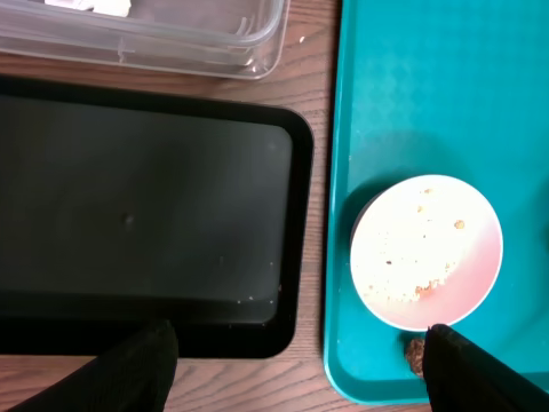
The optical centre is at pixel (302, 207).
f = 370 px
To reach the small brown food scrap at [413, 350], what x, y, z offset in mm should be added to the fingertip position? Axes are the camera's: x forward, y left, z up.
(226, -98, -91)
